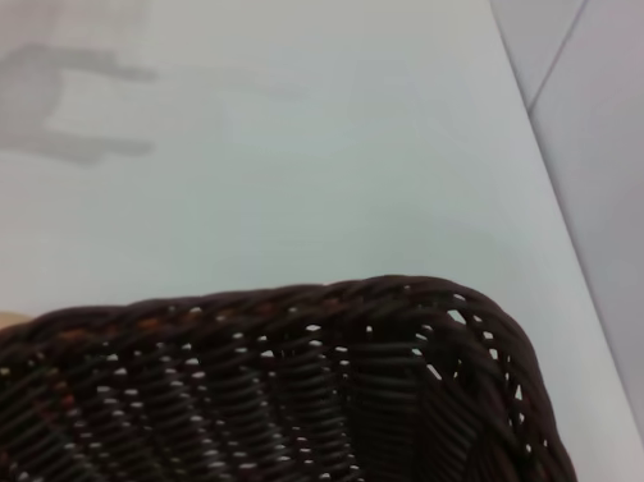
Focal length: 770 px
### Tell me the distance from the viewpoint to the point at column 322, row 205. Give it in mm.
437

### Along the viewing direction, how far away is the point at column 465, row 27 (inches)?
22.7

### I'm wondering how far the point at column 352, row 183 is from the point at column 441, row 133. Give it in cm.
8.0

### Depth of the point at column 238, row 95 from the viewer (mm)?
482

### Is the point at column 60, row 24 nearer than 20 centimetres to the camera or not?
No.

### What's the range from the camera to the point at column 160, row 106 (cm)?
46.2

